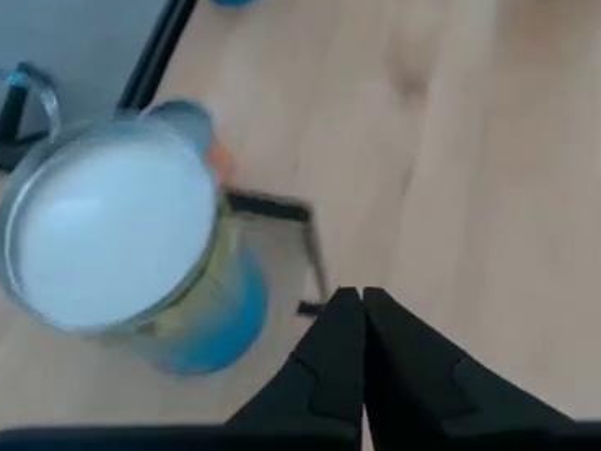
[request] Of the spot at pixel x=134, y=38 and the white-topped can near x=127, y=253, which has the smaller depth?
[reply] white-topped can near x=127, y=253
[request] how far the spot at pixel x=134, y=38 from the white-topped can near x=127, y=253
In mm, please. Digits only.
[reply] 1534
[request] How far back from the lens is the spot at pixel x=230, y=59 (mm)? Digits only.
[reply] 482
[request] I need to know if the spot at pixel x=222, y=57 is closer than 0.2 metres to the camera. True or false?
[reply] False
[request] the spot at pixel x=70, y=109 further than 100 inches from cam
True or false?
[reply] False
